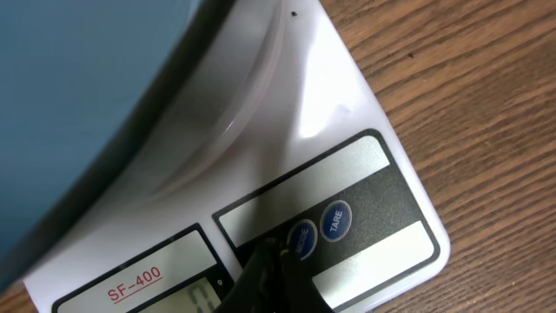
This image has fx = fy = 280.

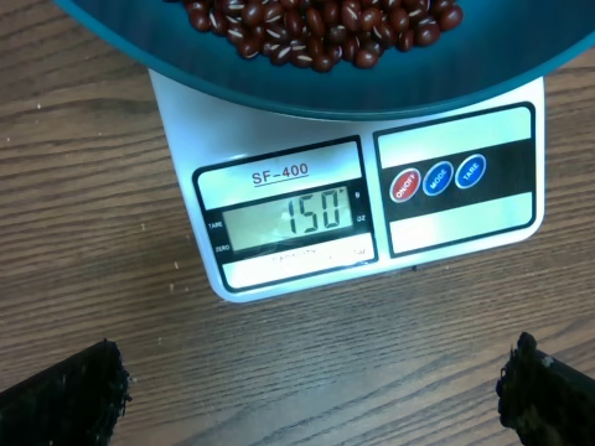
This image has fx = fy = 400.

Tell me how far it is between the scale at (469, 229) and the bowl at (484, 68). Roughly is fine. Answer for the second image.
~0.10 m
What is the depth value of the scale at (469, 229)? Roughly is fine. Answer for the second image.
Maybe 0.18 m.
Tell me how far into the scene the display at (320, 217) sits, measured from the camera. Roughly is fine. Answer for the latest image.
About 0.17 m.
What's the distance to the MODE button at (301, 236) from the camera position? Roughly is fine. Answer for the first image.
It's roughly 0.11 m from the lens.
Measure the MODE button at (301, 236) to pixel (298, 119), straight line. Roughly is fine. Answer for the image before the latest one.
Straight line: 0.04 m.
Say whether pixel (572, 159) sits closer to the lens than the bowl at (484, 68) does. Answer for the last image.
nope
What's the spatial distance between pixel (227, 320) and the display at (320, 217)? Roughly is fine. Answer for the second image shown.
approx 0.07 m
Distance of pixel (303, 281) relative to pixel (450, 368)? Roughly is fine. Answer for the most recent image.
~0.10 m
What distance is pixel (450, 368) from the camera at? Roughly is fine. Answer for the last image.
Somewhere near 0.21 m.
